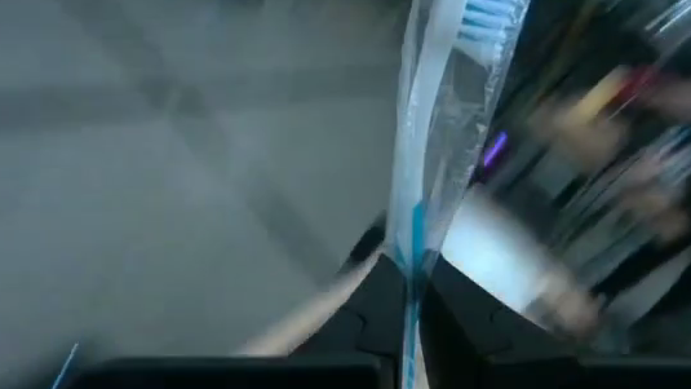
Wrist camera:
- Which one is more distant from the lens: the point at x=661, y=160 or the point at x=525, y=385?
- The point at x=661, y=160.
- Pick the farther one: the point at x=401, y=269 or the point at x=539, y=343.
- The point at x=401, y=269.
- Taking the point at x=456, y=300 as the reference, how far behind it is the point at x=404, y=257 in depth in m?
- 0.023 metres.
